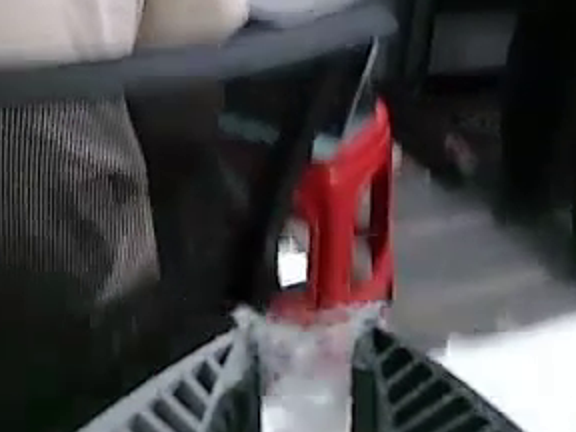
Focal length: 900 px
Q: Identify whichever of pixel (251, 269) and pixel (185, 377) lies farther from the camera.
A: It would be pixel (251, 269).
Q: Check which of pixel (243, 237) and pixel (1, 341) is farther from the camera.
A: Pixel (243, 237) is the farther one.
Q: Which one is closer to the lens, pixel (377, 125) or pixel (409, 163), in this image?
A: Pixel (377, 125) is in front.
Q: What's the z-distance of pixel (423, 175) from the camera?
A: That's 2169 mm.
Q: What's the straight distance from pixel (423, 175) over to pixel (1, 341)?
A: approx 1634 mm
Q: What distance is there between pixel (377, 125) and pixel (243, 237)?
A: 775 mm or so.
Q: Report the point-to-point distance between pixel (251, 269) and pixel (409, 163).
A: I'd say 1523 mm.
